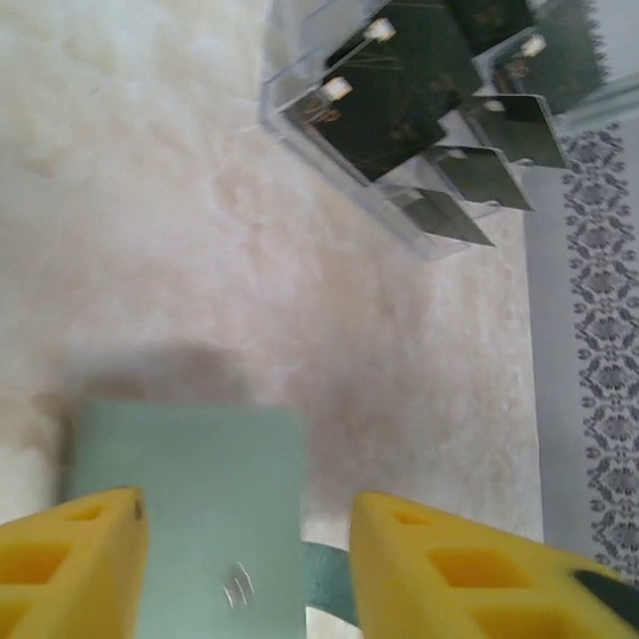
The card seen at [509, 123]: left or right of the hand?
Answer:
Right.
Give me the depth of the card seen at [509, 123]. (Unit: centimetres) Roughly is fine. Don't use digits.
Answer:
Thirty-one centimetres.
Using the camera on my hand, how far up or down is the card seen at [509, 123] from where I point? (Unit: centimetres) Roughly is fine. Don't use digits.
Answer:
Four centimetres up.
